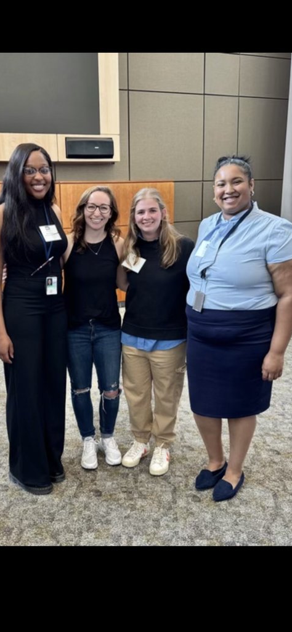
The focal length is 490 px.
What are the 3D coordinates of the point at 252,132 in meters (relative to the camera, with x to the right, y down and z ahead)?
(1.29, -2.23, 5.87)

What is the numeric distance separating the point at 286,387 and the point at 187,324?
1518 mm

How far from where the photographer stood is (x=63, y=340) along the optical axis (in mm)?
2051

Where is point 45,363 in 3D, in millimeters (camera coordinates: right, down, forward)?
(-418, 199, 2036)

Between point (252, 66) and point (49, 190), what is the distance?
183 inches

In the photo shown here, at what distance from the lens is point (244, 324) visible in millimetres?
1771

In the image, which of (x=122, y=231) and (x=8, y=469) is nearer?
(x=8, y=469)

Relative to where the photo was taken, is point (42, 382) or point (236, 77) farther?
point (236, 77)

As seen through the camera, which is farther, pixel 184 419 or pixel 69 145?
pixel 69 145

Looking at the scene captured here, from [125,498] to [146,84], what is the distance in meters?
4.48

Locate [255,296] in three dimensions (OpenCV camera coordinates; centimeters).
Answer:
(39, -7, 173)

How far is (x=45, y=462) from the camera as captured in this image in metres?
2.09

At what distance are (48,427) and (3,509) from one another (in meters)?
0.36

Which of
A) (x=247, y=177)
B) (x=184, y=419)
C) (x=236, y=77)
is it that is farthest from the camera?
(x=236, y=77)

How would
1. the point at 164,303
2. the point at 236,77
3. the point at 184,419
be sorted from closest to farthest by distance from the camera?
the point at 164,303
the point at 184,419
the point at 236,77

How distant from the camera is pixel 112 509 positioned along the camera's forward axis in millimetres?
1988

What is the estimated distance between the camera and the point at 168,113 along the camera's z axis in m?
5.32

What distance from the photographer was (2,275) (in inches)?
75.0

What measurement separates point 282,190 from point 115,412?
465 cm

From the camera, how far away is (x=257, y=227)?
1700 millimetres

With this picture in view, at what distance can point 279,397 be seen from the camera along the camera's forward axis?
3.13 m

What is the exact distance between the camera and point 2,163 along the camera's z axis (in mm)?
4684

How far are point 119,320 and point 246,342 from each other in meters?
0.63
